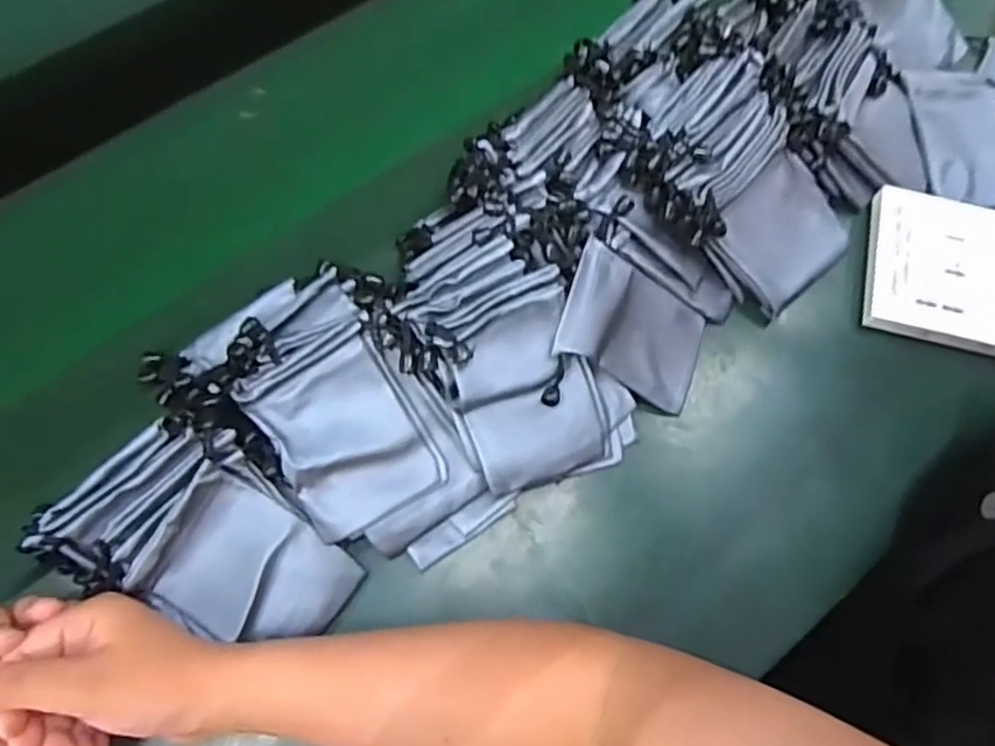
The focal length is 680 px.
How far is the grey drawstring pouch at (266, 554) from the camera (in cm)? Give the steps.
Edges: (169, 526), (328, 624)
Actual span ~ 10.3 cm
Span in pixels = sqrt((328 - 169)**2 + (624 - 526)**2) = 187 px
Depth = focal length * actual span / span in pixels = 680 * 10.3 / 187 = 37.5 cm
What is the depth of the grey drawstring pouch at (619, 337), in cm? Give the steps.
Edges: (567, 297), (695, 365)
Actual span ~ 9.3 cm
Span in pixels = sqrt((695 - 567)**2 + (365 - 297)**2) = 145 px
Depth = focal length * actual span / span in pixels = 680 * 9.3 / 145 = 43.6 cm
